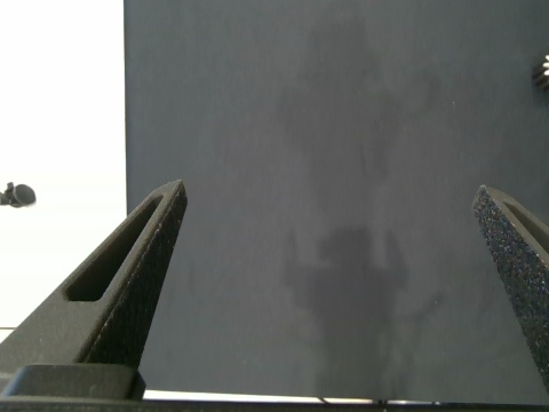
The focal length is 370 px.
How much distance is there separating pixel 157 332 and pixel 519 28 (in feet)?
1.746

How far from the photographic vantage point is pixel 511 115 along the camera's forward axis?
377 millimetres

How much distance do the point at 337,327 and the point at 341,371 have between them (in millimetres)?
48

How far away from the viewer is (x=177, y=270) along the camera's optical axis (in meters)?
0.447

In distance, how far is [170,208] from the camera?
0.368ft

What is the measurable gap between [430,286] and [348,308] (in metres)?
0.092

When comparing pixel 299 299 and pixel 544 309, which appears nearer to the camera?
pixel 544 309

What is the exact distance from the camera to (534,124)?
1.221 feet

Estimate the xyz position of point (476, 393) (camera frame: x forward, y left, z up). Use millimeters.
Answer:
(376, -213, -198)

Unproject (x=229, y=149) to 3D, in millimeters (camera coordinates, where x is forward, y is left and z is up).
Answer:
(437, 52, 66)

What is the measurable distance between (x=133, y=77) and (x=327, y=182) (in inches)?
10.68

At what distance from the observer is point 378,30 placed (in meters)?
0.407

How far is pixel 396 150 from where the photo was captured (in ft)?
1.313

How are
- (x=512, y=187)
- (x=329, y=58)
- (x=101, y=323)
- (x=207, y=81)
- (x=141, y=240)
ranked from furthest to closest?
(x=207, y=81) → (x=329, y=58) → (x=512, y=187) → (x=141, y=240) → (x=101, y=323)

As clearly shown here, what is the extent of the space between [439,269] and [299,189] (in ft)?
0.578

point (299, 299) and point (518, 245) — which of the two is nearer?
point (518, 245)

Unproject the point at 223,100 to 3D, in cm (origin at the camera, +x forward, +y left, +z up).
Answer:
(44.0, 5.9, 12.4)

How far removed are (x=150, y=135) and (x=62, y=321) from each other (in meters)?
0.413

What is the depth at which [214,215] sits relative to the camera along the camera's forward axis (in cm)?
43.9

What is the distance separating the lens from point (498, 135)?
37.9 centimetres

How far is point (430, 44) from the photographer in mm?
395

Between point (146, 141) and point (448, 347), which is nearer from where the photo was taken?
point (448, 347)

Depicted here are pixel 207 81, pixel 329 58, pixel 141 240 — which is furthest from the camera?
pixel 207 81
